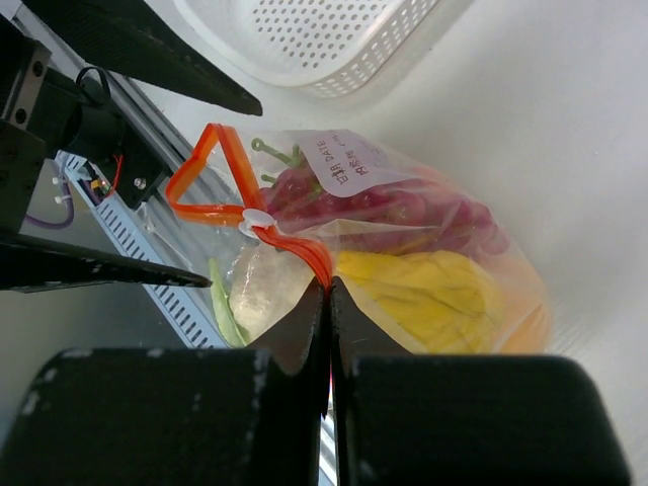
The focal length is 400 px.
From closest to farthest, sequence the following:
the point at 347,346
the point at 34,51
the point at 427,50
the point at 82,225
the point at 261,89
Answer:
the point at 347,346 → the point at 34,51 → the point at 427,50 → the point at 261,89 → the point at 82,225

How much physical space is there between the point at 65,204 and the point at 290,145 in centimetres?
45.3

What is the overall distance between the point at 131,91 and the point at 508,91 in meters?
0.444

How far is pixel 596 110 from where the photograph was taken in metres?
0.323

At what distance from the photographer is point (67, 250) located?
133 mm

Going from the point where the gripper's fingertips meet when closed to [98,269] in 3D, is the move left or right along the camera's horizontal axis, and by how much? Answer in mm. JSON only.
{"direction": "left", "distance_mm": 81}

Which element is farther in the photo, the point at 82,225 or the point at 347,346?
the point at 82,225

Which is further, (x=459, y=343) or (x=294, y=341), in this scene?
(x=459, y=343)

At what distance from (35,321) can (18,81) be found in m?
0.497

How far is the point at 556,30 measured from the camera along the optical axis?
0.339 metres

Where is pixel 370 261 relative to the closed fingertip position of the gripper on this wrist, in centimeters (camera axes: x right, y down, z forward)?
(2.1, -0.9, 3.9)

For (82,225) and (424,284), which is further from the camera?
(82,225)

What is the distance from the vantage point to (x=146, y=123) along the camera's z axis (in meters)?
0.486

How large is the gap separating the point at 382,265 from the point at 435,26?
30.1 cm

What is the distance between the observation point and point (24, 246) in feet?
0.407

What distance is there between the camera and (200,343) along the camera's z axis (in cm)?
43.4

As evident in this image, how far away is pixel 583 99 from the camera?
1.074 ft

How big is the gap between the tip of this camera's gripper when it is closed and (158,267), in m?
0.067

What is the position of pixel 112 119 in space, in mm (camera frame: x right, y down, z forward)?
(-259, -151, 472)

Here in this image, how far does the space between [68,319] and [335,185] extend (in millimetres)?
475

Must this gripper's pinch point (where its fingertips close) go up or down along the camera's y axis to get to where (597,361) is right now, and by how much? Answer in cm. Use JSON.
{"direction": "down", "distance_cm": 7.4}

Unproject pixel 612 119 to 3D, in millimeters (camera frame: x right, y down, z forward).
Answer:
(231, -102, 318)

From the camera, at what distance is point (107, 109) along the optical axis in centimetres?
47.0

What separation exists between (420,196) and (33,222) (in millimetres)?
573

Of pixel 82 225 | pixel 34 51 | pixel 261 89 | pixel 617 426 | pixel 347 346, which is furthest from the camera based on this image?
pixel 82 225

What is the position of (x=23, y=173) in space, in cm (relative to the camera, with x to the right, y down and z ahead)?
(-12.7, -3.0, 16.3)

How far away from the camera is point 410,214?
0.683 ft
